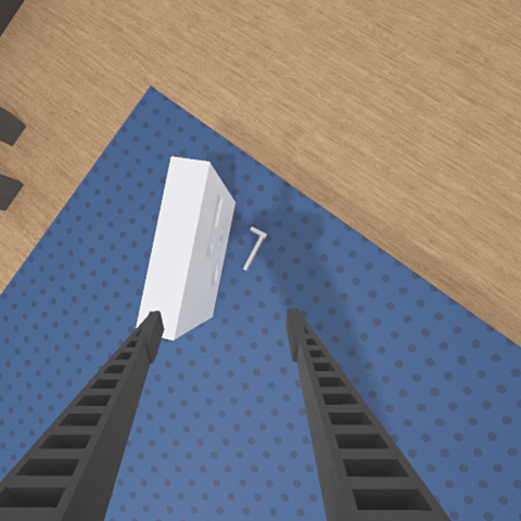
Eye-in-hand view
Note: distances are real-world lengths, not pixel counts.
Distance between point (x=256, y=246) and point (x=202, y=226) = 5.3 in
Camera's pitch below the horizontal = 85°
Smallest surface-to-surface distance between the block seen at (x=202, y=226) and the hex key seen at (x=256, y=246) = 1.2 in
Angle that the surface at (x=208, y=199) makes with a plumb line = 0°
